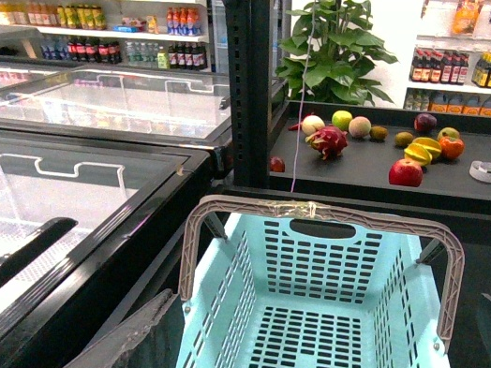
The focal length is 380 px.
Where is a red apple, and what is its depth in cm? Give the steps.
Pixel: (406, 172)
Edge pixels: (390, 170), (422, 174)
Span in the image = sqrt((422 - 390)^2 + (174 - 170)^2) = 32 px
Actual span ≈ 9.1 cm
Distance = focal length * actual span / span in the image = 380 * 9.1 / 32 = 108.1 cm
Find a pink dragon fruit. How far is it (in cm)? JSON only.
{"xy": [328, 140], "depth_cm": 126.1}
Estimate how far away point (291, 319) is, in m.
0.672
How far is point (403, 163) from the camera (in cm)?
110.8
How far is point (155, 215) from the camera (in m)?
0.668
